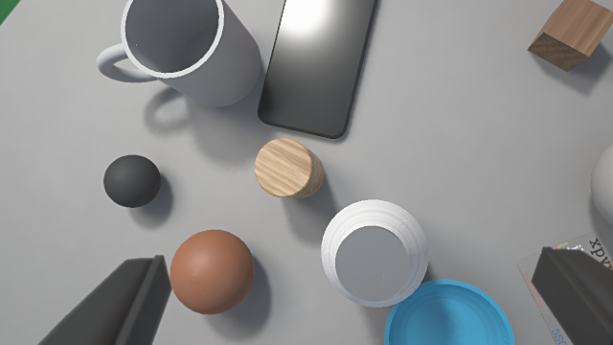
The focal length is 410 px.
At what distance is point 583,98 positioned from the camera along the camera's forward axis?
275 millimetres

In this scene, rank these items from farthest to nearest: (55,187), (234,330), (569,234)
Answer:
1. (55,187)
2. (234,330)
3. (569,234)

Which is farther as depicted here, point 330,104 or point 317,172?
point 330,104

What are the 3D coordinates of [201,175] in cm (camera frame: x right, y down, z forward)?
(-8.2, 0.3, 32.0)

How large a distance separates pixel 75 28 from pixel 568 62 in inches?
14.97

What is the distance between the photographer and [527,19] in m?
0.285

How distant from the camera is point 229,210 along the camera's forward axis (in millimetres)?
314

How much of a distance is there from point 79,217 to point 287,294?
18.3 cm

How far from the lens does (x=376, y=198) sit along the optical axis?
29.5cm

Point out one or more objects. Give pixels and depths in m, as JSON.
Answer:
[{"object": "mug", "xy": [182, 45], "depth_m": 0.322}, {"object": "bottle", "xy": [374, 253], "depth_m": 0.168}, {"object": "cube", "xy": [572, 33], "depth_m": 0.251}, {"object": "ball", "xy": [212, 271], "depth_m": 0.256}, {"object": "phone", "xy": [316, 65], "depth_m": 0.302}, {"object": "bowl", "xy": [447, 317], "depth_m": 0.277}]

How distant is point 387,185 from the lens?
29.4 centimetres

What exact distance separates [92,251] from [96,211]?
3.2 centimetres

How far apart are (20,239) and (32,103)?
0.380 feet

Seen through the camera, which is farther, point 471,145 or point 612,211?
point 471,145

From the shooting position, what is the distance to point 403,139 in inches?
11.60

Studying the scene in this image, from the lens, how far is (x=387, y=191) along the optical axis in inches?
11.57

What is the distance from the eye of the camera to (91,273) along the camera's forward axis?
33.1 cm

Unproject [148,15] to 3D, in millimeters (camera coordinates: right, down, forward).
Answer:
(-105, -104, 274)
